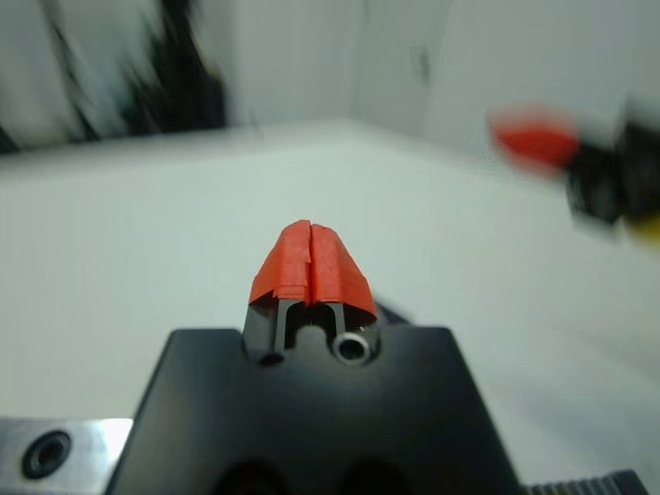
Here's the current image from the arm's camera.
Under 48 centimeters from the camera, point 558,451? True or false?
true
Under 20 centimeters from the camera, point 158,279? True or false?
false
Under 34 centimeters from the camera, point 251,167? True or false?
false
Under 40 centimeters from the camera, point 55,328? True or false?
true
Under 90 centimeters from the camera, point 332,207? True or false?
true
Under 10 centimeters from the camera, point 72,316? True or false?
false
